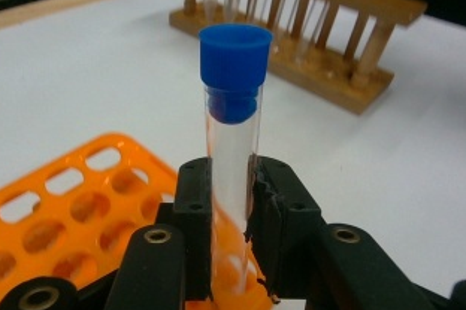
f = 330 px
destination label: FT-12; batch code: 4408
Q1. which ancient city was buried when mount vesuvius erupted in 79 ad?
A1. pompeii was buried by that eruption.

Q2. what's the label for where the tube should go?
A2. FT-12

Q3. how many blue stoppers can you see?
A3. there's just one blue stopper.

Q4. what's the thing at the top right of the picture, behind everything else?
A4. it's a wooden rack with clear tubes standing in it.

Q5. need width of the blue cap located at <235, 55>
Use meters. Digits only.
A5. 0.013

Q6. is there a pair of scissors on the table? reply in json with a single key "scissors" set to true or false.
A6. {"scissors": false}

